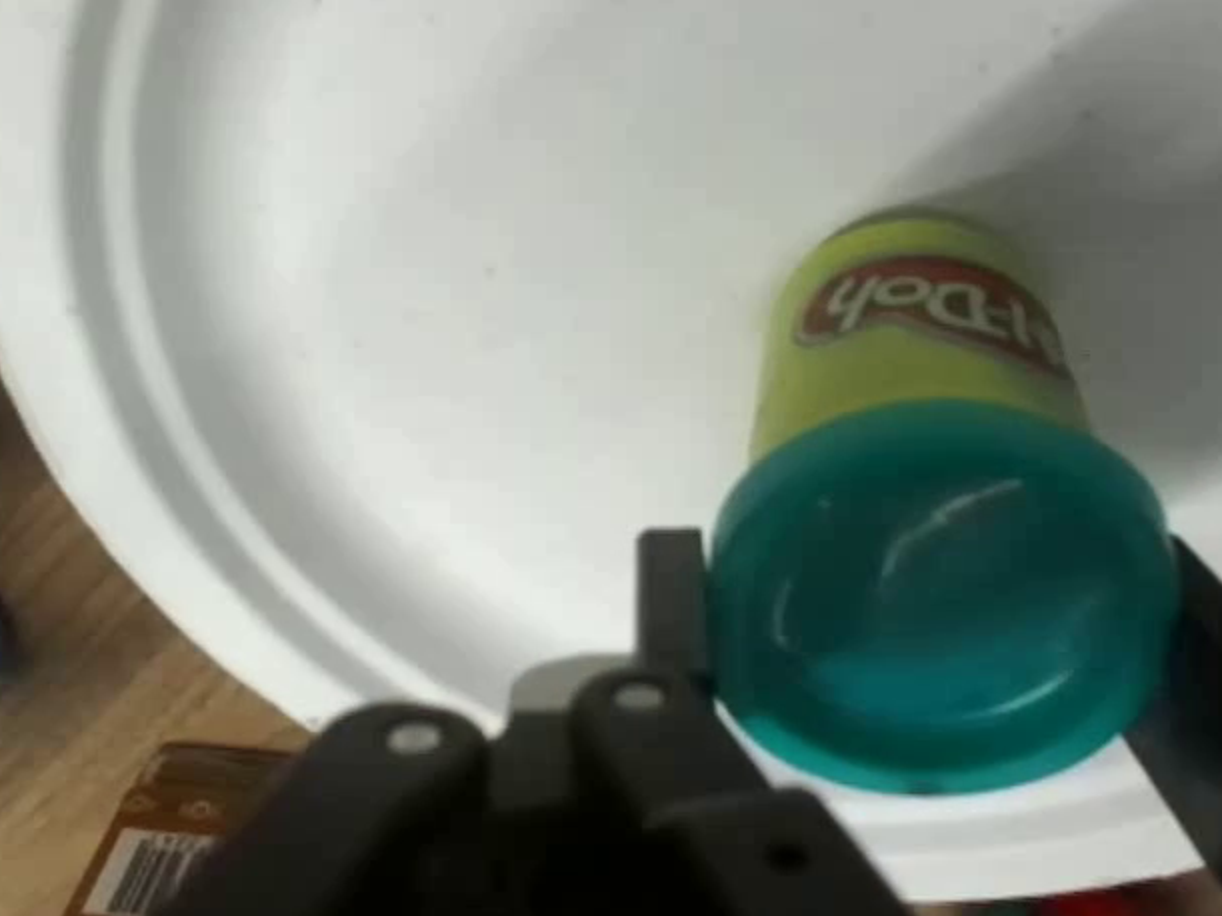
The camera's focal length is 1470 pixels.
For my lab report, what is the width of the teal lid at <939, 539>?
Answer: Best guess: 4.6 centimeters.
